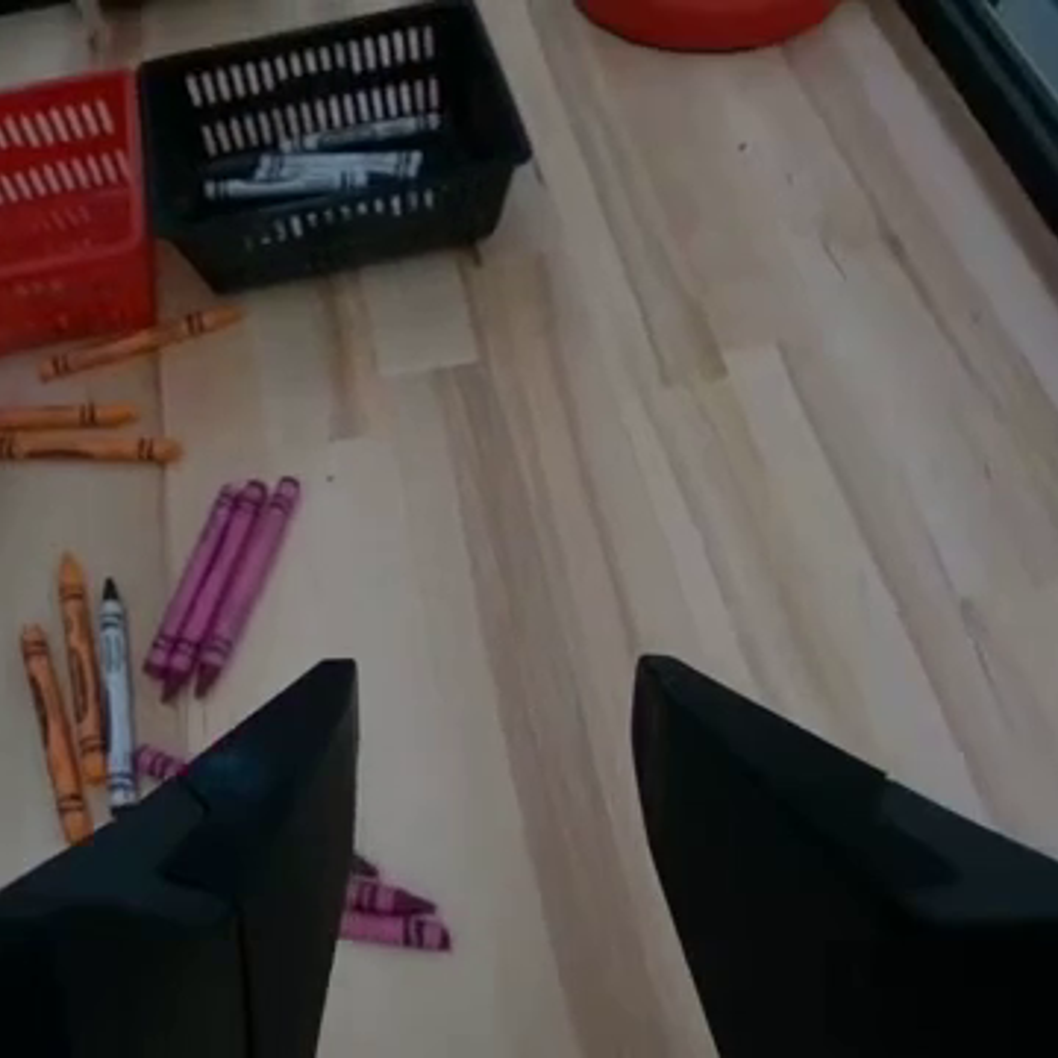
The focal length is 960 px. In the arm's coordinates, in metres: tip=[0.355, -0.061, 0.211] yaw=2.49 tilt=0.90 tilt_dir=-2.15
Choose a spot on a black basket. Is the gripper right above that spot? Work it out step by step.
Black basket: at (327, 133)
Going straight down, the gripper lands at: (507, 947)
Error right in the image ≈ -0.069 m
Error up in the image ≈ 0.360 m
Image right, in the arm's axes = (cos(yaw), sin(yaw)) = (cos(2.49), sin(2.49)) = (-0.795, 0.606)
Image up, in the arm's axes = (-sin(yaw), cos(yaw)) = (-0.606, -0.795)
Move = error right × image right + error up × image up = -0.069 × (-0.795, 0.606) + 0.360 × (-0.606, -0.795) = (-0.163, -0.328) m
Target = tip + move = (0.355, -0.061) + (-0.163, -0.328) = (0.192, -0.389) m
Distance to move = √((-0.163)² + (-0.328)²) = 0.366 m
Lined up (within 0.02 m)? 0.366 ≥ 0.02, so no
